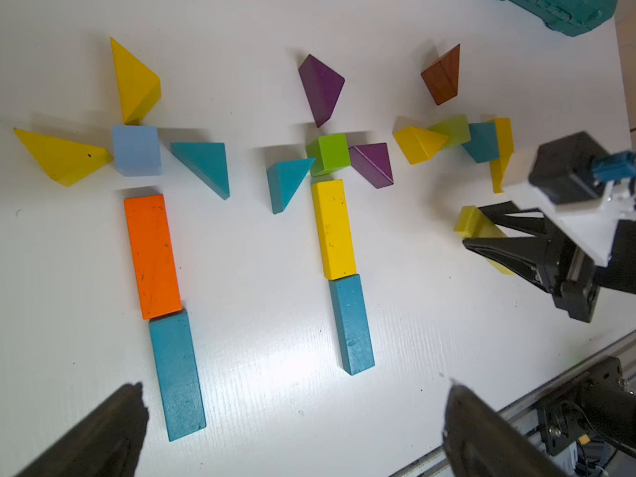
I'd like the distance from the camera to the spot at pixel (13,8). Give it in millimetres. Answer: 202
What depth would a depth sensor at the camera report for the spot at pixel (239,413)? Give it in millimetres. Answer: 275
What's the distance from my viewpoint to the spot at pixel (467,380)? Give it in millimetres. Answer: 396
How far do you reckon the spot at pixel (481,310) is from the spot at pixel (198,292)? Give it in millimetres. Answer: 345
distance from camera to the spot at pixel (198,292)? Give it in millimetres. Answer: 260
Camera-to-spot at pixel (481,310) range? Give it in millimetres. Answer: 409
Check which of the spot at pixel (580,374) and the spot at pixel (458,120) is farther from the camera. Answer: spot at pixel (580,374)
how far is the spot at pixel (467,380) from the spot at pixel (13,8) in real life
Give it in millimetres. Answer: 550
